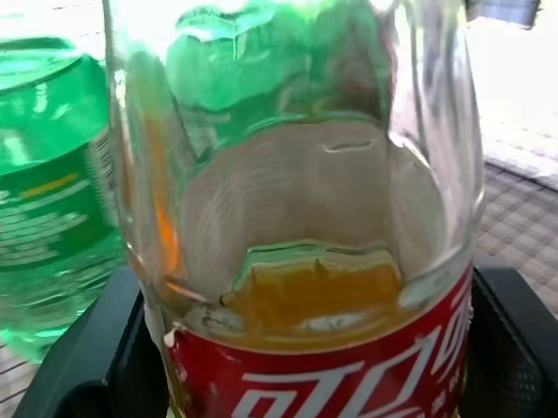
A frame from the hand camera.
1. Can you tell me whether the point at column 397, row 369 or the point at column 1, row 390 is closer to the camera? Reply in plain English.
That would be the point at column 397, row 369.
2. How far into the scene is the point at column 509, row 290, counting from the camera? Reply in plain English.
0.069 m or so.
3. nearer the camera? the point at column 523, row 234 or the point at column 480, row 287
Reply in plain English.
Closer: the point at column 480, row 287
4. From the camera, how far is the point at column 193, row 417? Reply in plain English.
The camera is 0.063 m from the point at column 193, row 417.
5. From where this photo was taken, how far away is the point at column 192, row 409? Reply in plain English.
The point at column 192, row 409 sits about 0.062 m away.
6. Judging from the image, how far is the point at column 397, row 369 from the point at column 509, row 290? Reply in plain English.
0.026 m or so.
